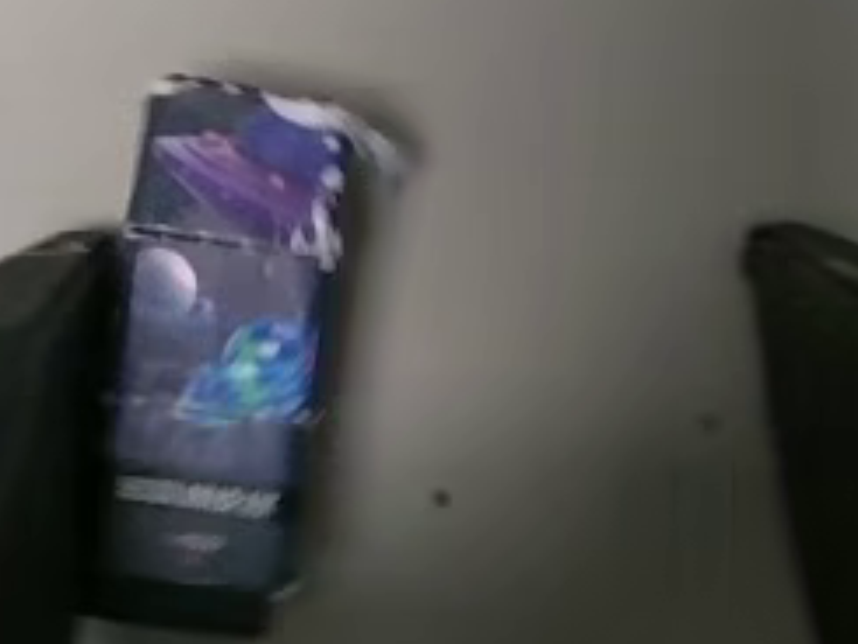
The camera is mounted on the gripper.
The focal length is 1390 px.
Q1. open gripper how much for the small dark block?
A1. 0.7 inches.

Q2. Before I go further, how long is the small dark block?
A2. 1.7 inches.

